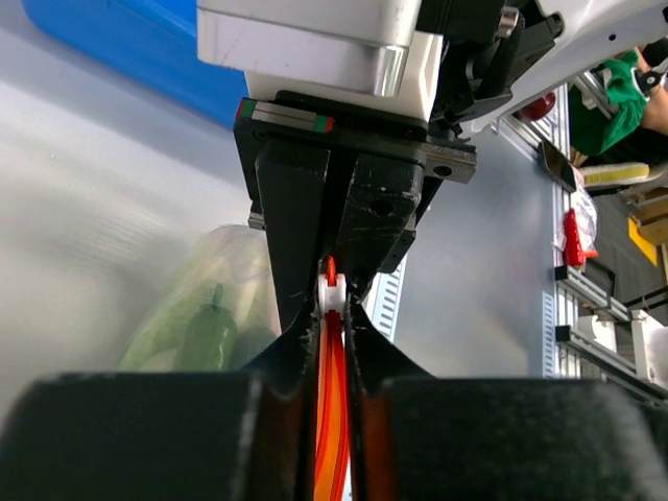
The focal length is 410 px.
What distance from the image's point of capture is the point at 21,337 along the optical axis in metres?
0.30

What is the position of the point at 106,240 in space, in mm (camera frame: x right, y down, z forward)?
(-201, -12, 354)

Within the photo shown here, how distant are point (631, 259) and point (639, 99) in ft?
8.40

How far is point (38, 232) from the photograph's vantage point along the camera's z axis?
0.33 meters

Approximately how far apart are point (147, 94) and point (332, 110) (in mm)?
354

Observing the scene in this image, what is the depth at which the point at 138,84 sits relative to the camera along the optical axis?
0.41 meters

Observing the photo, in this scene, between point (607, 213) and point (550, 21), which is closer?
point (550, 21)

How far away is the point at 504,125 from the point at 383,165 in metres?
0.79

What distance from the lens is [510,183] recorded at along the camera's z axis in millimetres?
777

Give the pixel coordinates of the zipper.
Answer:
[332, 439]

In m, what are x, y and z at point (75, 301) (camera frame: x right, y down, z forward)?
(-0.214, 0.039, 0.329)

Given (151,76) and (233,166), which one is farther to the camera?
(233,166)

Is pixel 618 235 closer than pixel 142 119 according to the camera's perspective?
No

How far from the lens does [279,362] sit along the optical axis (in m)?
0.09

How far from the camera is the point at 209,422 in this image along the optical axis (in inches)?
1.26

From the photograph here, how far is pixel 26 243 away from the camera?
0.32 metres

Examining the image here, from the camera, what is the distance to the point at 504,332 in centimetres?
64.8

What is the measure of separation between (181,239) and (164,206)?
0.04 meters
